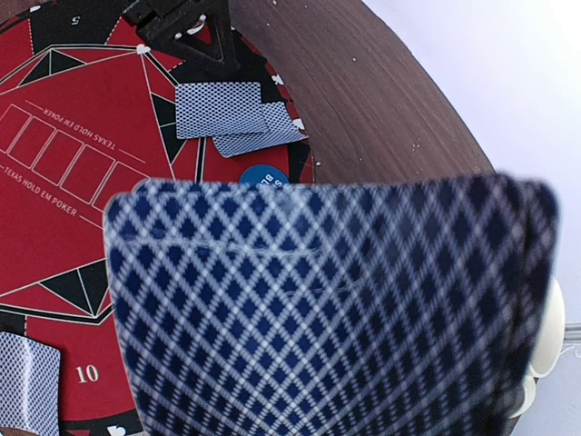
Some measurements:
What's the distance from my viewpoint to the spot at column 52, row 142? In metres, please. about 0.22 m
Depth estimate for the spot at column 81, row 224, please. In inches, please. about 8 in
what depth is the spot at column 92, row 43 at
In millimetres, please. about 250 mm
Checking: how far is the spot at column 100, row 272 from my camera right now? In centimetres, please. about 21 cm
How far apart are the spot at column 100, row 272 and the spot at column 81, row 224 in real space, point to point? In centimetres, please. about 4 cm
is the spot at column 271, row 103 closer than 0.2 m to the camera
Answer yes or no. no
